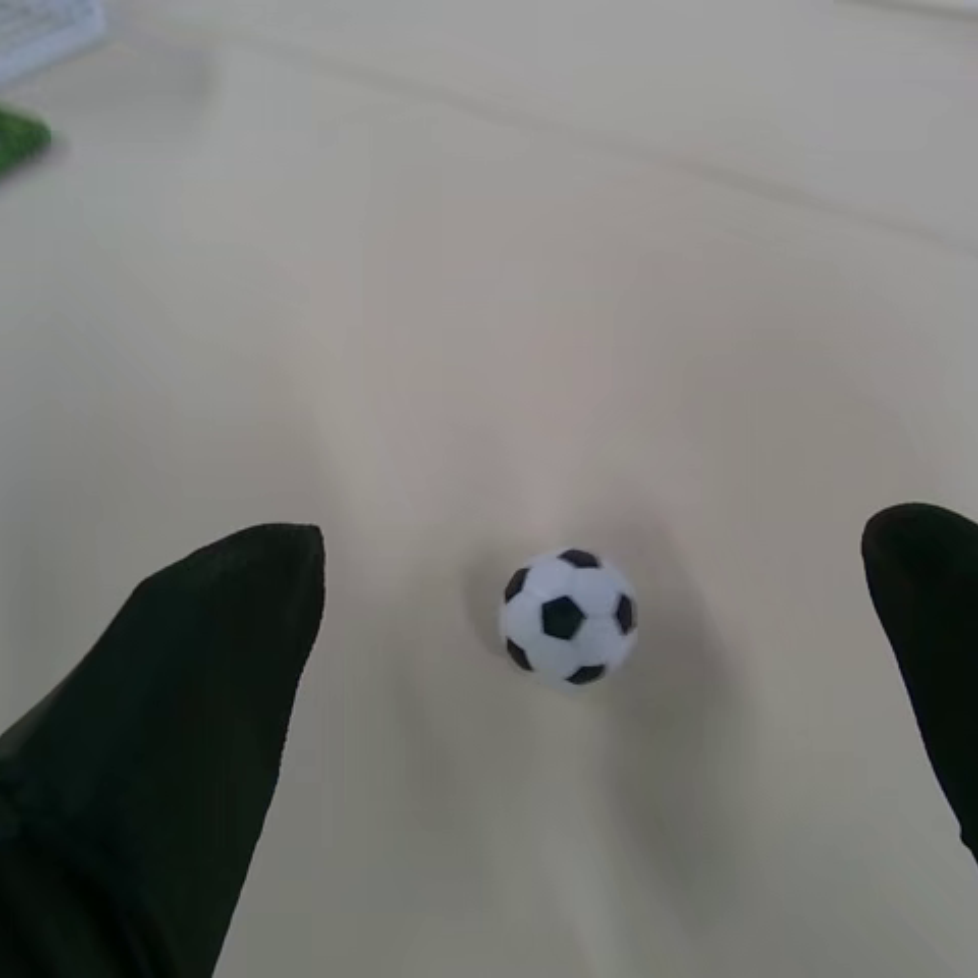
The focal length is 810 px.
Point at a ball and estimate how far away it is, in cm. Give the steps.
Location: (569, 602)
Edges: (500, 617), (636, 617)
Size in pixels = 636 − 500 = 136 px
Actual size ≈ 2.3 cm
Distance from the camera = focal length × actual size / size in pixels = 810 × 2.3 / 136 = 13.7 cm
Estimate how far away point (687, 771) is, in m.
0.13
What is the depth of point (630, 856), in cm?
12.3
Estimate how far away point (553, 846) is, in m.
0.12
